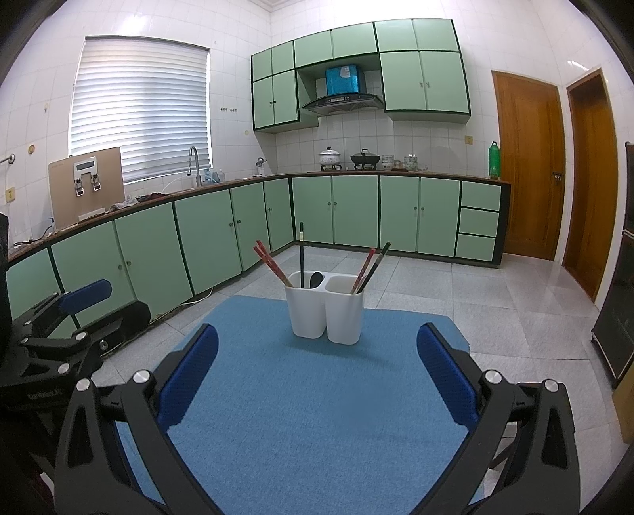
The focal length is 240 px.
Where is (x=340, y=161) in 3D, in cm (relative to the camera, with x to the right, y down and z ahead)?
(25.8, -111.7, 262.3)

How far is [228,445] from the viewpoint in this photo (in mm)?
252

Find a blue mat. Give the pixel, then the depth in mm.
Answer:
(309, 396), 345 mm

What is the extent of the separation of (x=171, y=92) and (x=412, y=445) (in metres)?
2.61

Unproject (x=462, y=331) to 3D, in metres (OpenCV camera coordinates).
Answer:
(0.806, 0.404, 1.136)

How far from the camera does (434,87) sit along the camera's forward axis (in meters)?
1.54

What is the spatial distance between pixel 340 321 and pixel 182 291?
1.43m

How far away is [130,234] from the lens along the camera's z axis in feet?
3.59

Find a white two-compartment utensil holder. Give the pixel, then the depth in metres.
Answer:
(326, 313), 0.454 metres

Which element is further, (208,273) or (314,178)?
(314,178)

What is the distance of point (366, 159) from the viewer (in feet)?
7.25

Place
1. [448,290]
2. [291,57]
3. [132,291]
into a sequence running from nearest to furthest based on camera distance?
[132,291] → [448,290] → [291,57]

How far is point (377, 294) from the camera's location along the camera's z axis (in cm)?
160.0

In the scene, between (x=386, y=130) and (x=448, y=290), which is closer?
(x=448, y=290)

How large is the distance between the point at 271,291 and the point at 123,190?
4.201 feet

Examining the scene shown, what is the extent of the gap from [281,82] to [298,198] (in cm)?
136.6

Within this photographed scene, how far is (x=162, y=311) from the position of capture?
1343mm

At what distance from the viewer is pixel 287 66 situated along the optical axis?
203.3 cm

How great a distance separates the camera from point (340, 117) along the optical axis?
2.45 meters

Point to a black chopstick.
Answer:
[301, 254]

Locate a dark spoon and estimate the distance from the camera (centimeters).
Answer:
(316, 278), 48.8 centimeters
